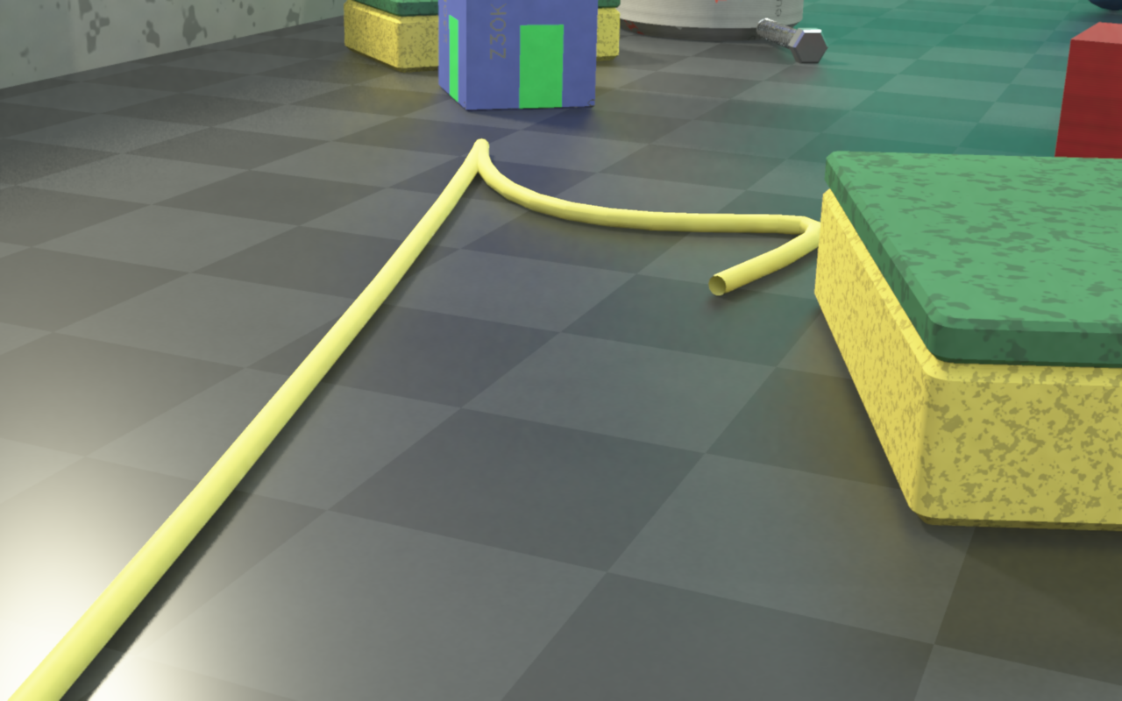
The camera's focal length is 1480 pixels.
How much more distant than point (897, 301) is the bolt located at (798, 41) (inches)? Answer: 13.4 inches.
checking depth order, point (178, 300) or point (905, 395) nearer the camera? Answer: Point (905, 395).
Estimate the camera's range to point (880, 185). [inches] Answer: 9.9 inches.
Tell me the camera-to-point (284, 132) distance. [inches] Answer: 16.5 inches.
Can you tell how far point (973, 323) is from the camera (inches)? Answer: 7.3 inches.
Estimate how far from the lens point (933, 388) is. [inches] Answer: 7.4 inches.
